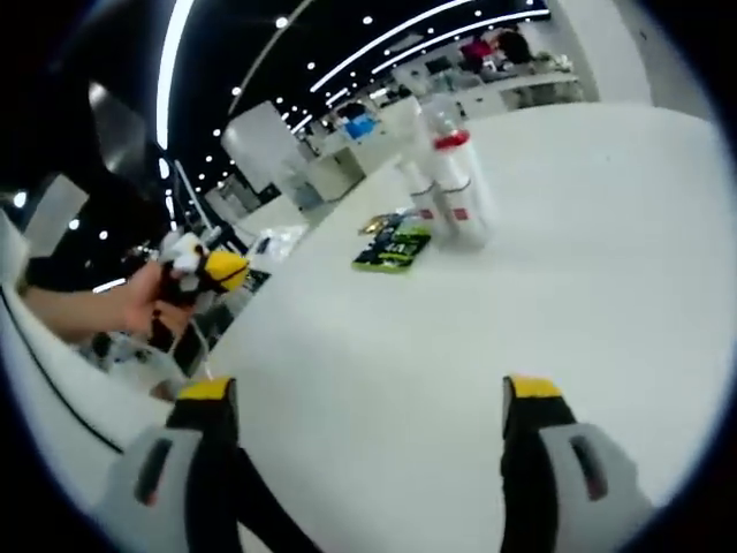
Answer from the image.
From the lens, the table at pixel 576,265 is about 17 centimeters away.
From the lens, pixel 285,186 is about 406 centimeters away.
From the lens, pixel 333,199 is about 368 centimeters away.
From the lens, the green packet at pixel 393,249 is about 35 centimeters away.
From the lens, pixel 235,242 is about 77 centimeters away.
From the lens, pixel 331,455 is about 17 centimeters away.
